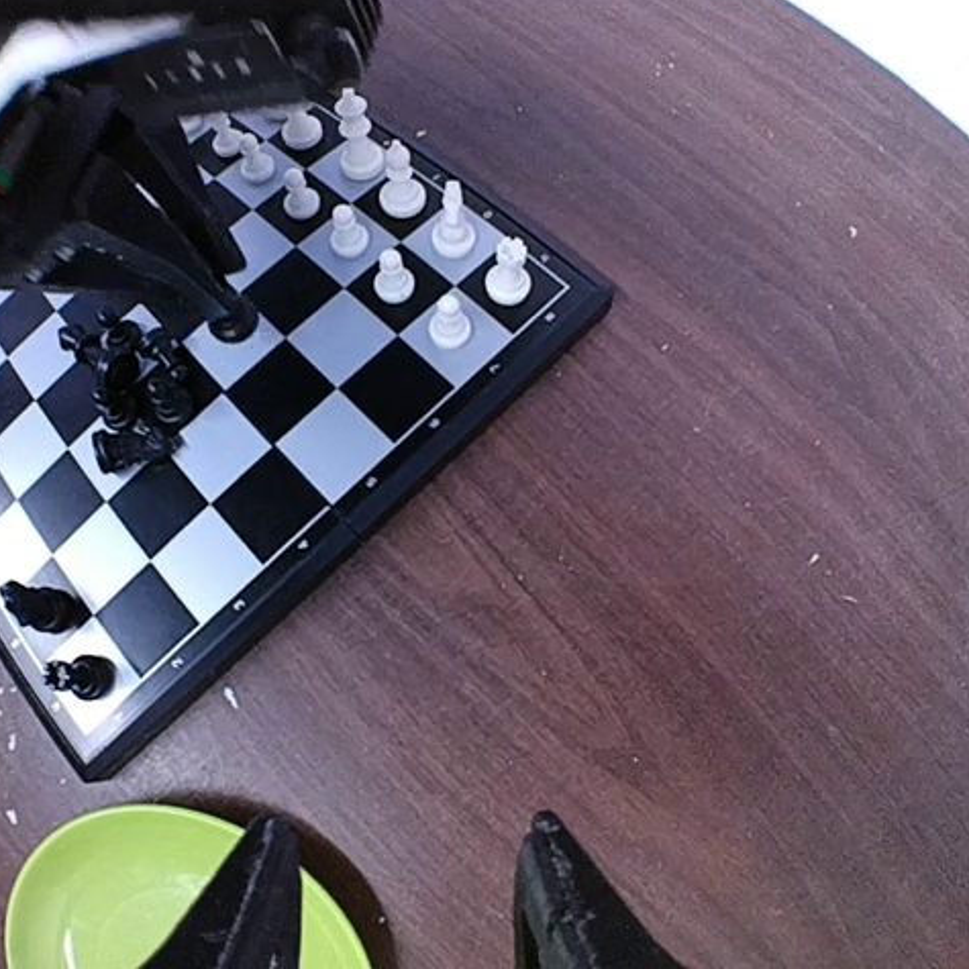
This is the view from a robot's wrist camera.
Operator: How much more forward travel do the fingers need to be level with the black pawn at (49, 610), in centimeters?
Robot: 13.3 centimeters.
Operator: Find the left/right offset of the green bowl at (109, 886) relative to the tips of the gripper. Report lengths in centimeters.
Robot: 11.2 centimeters to the left.
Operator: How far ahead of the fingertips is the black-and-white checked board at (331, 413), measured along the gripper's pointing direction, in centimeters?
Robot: 18.3 centimeters.
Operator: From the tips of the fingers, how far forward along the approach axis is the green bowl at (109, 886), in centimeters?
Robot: 7.5 centimeters.
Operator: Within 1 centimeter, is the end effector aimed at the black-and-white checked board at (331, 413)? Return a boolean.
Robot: False
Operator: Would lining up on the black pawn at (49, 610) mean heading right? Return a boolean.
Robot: False
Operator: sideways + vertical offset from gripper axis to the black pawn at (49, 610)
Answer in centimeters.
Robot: 13.1 centimeters to the left; 5.5 centimeters down.
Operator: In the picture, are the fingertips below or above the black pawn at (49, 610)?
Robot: Below.
